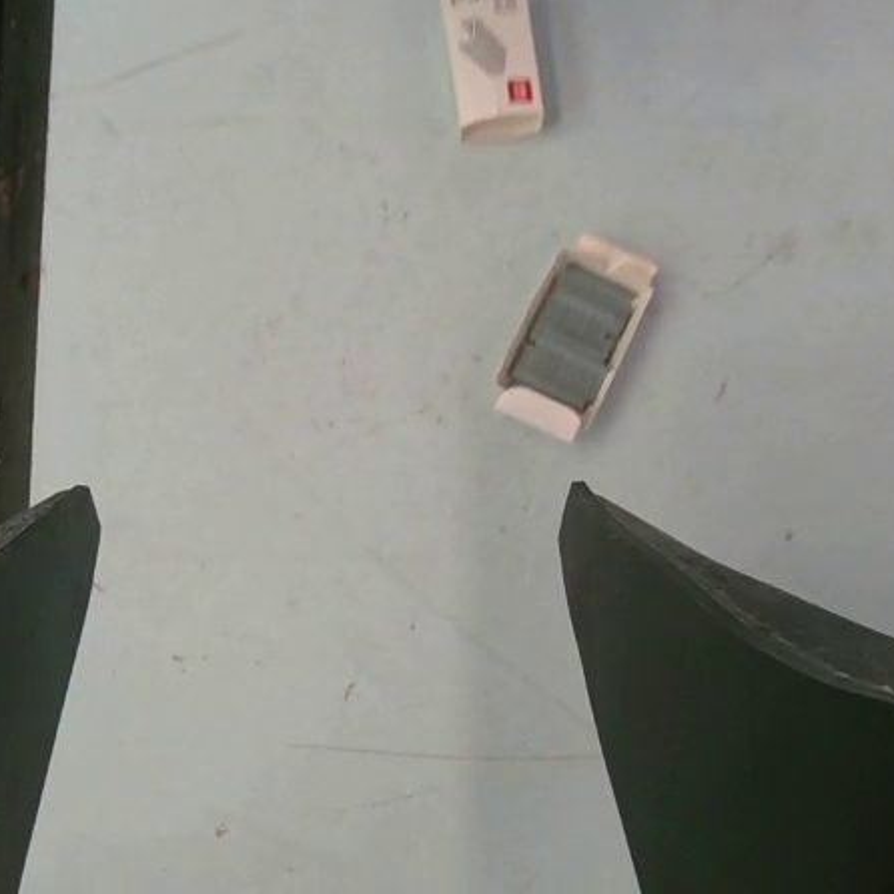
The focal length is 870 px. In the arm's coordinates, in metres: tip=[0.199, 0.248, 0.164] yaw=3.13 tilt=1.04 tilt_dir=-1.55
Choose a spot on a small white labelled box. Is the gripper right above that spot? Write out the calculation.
Small white labelled box: at (484, 1)
Where the gripper would land: (348, 527)
Error right in the picture ~ 0.048 m
Error up in the picture ~ 0.182 m
Picture right, in the arm's axes = (cos(yaw), sin(yaw)) = (cos(3.13), sin(3.13)) = (-1.000, 0.012)
Picture up, in the arm's axes = (-sin(yaw), cos(yaw)) = (-0.012, -1.000)
Move = error right * picture right + error up * picture up = 0.048 * (-1.000, 0.012) + 0.182 * (-0.012, -1.000) = (-0.050, -0.181) m
Goal = tip + move = (0.199, 0.248) + (-0.050, -0.181) = (0.149, 0.067) m
Length of the move = sqrt((-0.050)**2 + (-0.181)**2) = 0.188 m
Lined up (within 0.02 m)? 0.188 >= 0.02, so no
